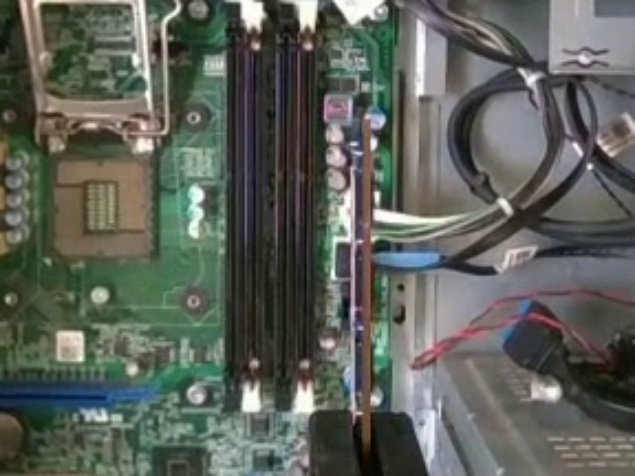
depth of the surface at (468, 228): 30.2 cm
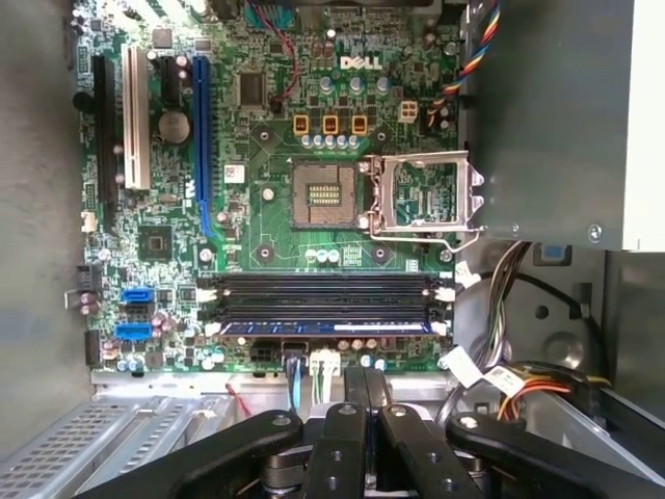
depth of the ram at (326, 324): 26.2 cm
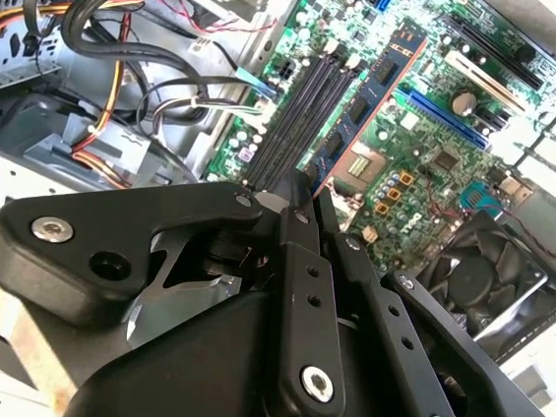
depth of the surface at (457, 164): 35.8 cm
